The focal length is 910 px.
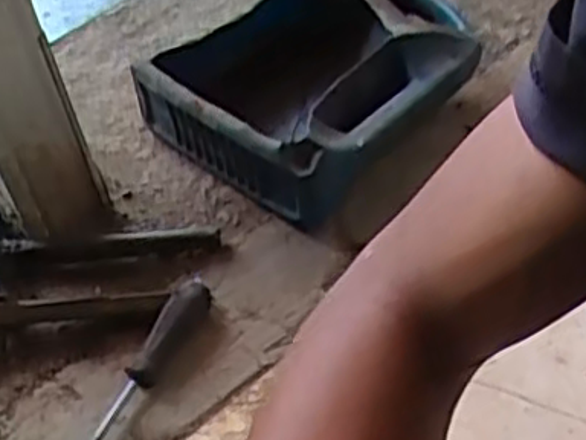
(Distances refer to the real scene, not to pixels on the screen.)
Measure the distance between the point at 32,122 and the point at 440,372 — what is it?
1.869 ft

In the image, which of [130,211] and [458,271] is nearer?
[458,271]

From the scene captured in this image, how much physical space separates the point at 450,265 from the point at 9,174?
19.67 inches

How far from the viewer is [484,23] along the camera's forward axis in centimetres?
87.5

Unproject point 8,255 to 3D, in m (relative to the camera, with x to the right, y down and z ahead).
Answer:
(-0.239, 0.030, 0.761)

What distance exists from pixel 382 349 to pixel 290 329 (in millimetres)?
409

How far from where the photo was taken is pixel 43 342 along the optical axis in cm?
75.0

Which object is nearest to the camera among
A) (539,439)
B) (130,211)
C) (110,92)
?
(539,439)

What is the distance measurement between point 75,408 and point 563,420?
1.217 ft

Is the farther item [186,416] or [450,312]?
[186,416]

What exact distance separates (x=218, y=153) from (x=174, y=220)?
7.7 centimetres

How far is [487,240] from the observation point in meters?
0.315

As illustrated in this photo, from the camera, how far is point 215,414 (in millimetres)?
688

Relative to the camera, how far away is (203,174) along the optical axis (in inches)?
32.97

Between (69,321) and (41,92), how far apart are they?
0.670ft

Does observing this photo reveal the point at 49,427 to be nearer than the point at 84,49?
Yes

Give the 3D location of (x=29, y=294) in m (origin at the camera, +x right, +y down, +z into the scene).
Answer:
(-0.221, 0.062, 0.762)

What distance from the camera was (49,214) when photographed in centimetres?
79.0

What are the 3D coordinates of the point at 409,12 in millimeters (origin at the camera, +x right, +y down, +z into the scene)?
(104, -184, 804)

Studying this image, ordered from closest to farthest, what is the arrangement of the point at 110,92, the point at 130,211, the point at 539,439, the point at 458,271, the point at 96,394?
the point at 458,271 < the point at 539,439 < the point at 96,394 < the point at 130,211 < the point at 110,92

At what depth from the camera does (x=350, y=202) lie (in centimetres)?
75.7

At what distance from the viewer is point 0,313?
73.7 centimetres

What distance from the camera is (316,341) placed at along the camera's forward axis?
1.139 ft
